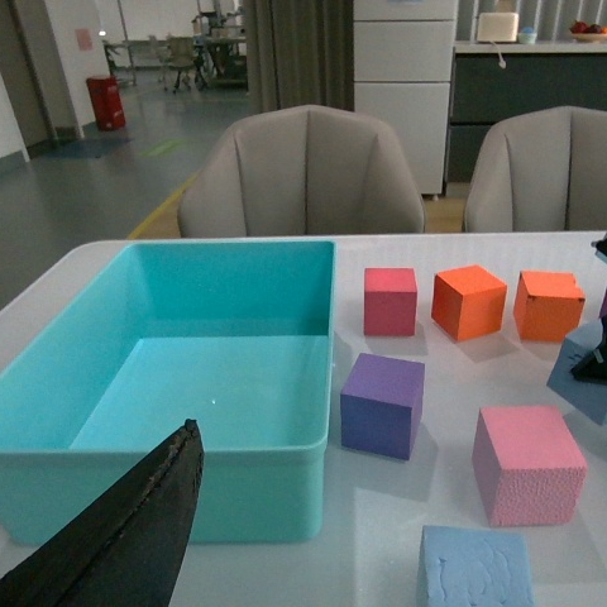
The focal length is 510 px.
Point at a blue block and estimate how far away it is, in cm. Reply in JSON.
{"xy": [478, 568], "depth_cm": 27.5}
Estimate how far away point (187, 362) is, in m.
0.549
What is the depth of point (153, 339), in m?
0.591
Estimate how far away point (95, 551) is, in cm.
6.7
